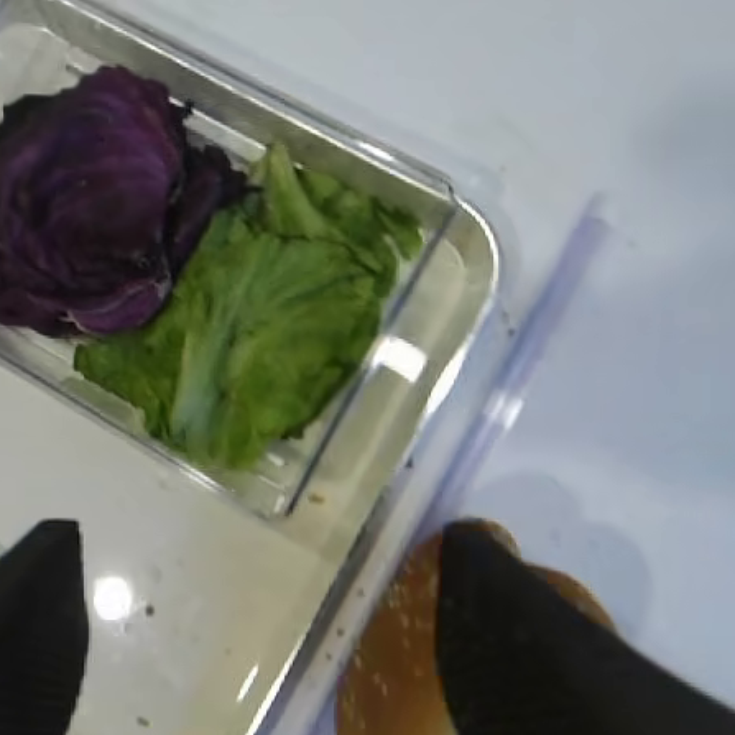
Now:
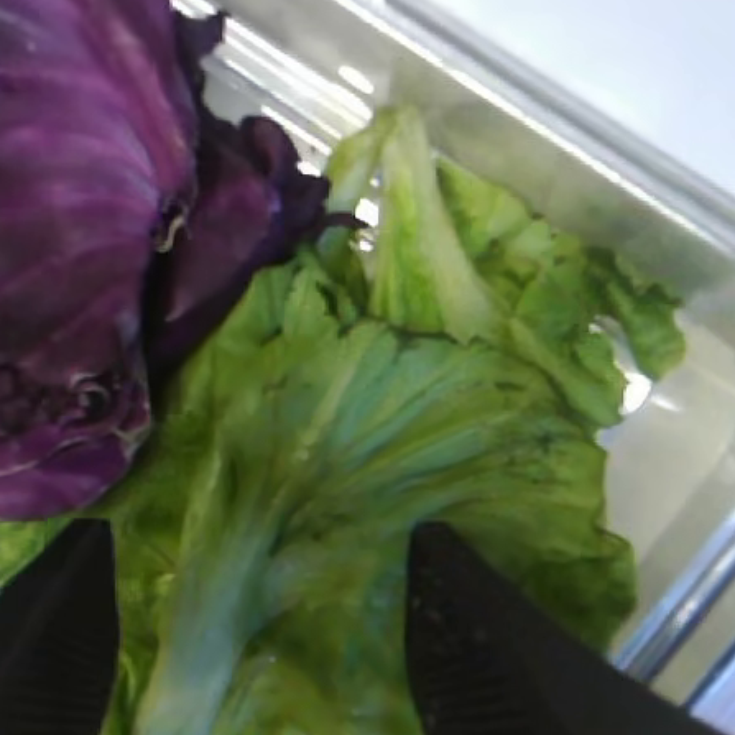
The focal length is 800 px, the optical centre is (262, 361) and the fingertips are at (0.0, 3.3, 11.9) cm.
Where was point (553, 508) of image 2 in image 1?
[354, 308]
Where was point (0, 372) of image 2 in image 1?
[103, 259]
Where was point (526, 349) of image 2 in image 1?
[339, 239]
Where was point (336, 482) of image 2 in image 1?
[257, 305]
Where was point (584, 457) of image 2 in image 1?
[367, 283]
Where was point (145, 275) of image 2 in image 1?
[164, 214]
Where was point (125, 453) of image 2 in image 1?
[159, 295]
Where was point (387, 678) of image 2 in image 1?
[286, 387]
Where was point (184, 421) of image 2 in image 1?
[186, 286]
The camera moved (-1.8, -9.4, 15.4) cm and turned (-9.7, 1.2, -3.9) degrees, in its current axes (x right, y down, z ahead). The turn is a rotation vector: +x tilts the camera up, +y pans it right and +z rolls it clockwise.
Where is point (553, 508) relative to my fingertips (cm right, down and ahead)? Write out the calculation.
Match in image 1: (354, 308)
Lens distortion: small
Corrected for the turn = (354, 308) rotated by (9.7, -1.2, 3.9) degrees = (347, 176)
Shift in y = 176 - 508 = -332 px
Pixels from centre = 176 - 361 = -185 px
Depth = (focal length × move down - pixels from centre × move ahead) / shift = (800 × (-9.4) - (-185) × 15.4) / (-332) = (-7520 - (-2849)) / (-332) = -4671 / (-332) = 14.1 cm
Right of the camera = (x - centre x) × depth / focal length = (553 - 262) × 14.1 / 800 = 5.1 cm
Down from the camera = (y - centre y) × depth / focal length = (508 - 361) × 14.1 / 800 = 2.6 cm
Offset = (right, down, depth) - fingertips = (5.1, 2.6, 14.1) - (0.0, 3.3, 11.9) = (5.1, -0.7, 2.2) cm
Would the fingertips close on that exact spot? no
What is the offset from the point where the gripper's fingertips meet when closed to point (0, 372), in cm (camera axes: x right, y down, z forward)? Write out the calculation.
Match in image 1: (103, 259)
Lens distortion: small
Corrected for the turn = (103, 259) rotated by (9.7, -1.2, 3.9) degrees = (91, 104)
Shift in y = 104 - 372 = -268 px
Pixels from centre = 104 - 361 = -257 px
Depth = (focal length × move down - pixels from centre × move ahead) / shift = (800 × (-9.4) - (-257) × 15.4) / (-268) = (-7520 - (-3957.8)) / (-268) = -3562.2 / (-268) = 13.3 cm
Right of the camera = (x - centre x) × depth / focal length = (0 - 262) × 13.3 / 800 = -4.4 cm
Down from the camera = (y - centre y) × depth / focal length = (372 - 361) × 13.3 / 800 = 0.2 cm
Offset = (right, down, depth) - fingertips = (-4.4, 0.2, 13.3) - (0.0, 3.3, 11.9) = (-4.4, -3.1, 1.4) cm
Would the fingertips close on that exact spot? no
